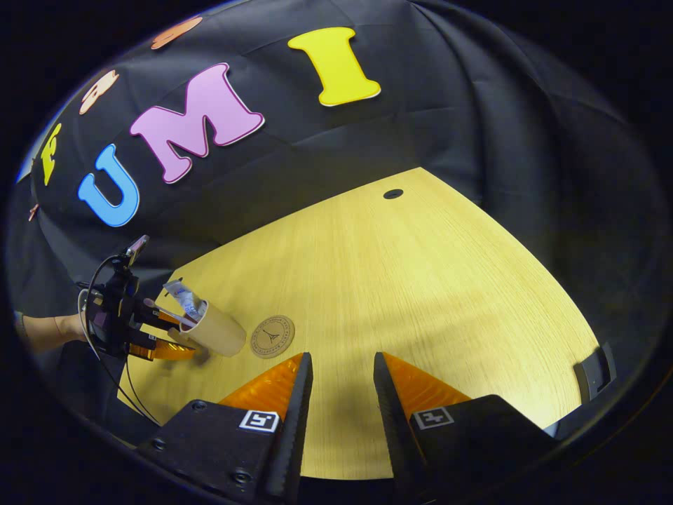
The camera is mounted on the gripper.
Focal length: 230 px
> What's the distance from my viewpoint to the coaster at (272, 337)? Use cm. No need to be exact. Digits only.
34
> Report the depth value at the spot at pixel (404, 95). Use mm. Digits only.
434
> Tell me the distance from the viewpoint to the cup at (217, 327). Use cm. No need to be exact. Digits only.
31
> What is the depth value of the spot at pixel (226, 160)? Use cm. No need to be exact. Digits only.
53
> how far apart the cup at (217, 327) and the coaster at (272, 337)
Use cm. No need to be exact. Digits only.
9
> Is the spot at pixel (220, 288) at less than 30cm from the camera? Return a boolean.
False
